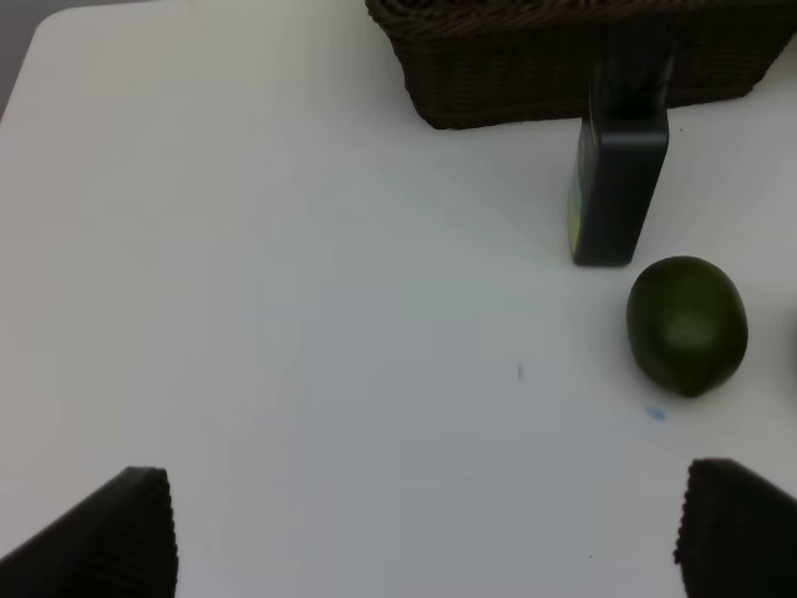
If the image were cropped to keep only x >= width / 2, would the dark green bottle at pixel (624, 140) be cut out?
no
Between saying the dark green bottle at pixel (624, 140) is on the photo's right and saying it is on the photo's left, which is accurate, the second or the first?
the first
